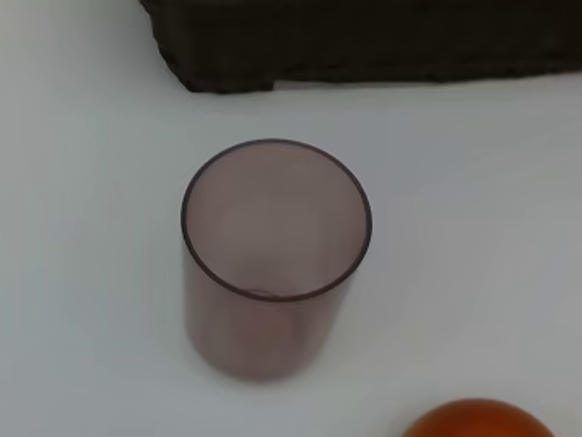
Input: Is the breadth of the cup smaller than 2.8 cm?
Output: no
